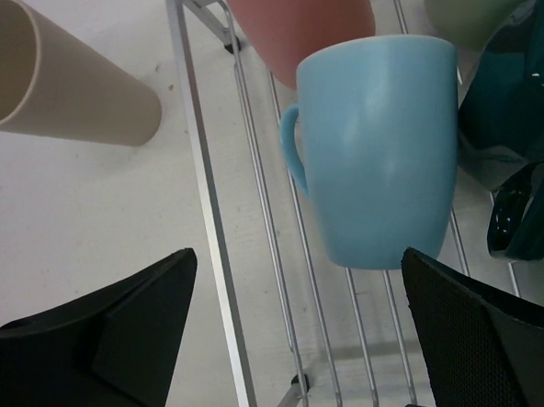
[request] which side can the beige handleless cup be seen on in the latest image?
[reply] left
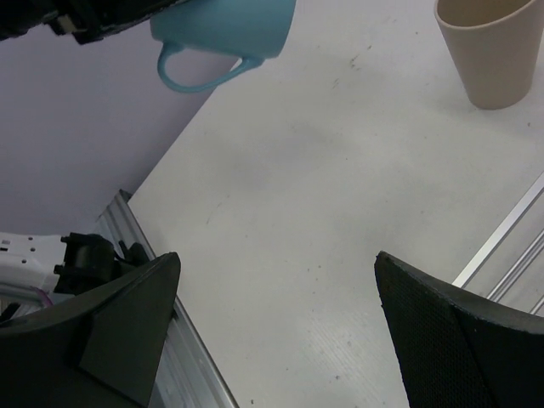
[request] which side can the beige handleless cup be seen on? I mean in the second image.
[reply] right
